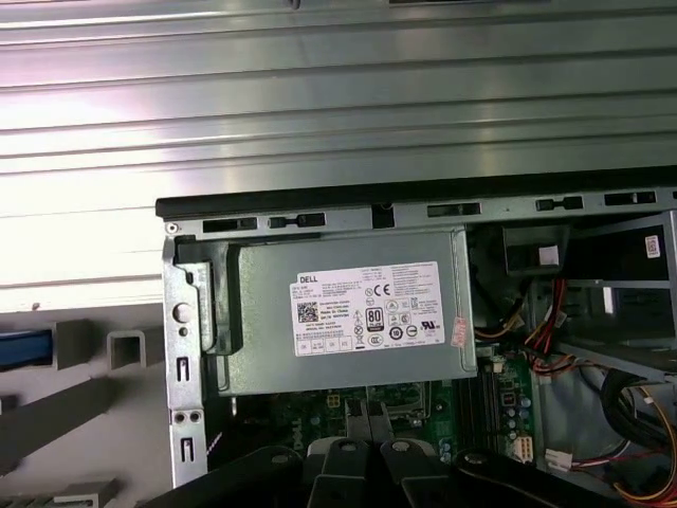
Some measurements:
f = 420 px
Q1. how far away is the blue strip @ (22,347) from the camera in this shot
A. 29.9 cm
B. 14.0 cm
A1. A. 29.9 cm

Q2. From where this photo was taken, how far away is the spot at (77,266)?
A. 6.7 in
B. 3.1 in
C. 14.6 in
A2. C. 14.6 in

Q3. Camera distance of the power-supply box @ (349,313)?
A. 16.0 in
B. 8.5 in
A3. B. 8.5 in

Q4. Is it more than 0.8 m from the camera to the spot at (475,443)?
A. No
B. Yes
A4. A. No

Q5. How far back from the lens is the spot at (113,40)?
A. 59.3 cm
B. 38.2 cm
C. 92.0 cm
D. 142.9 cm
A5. B. 38.2 cm

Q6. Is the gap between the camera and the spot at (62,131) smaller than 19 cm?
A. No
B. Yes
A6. A. No

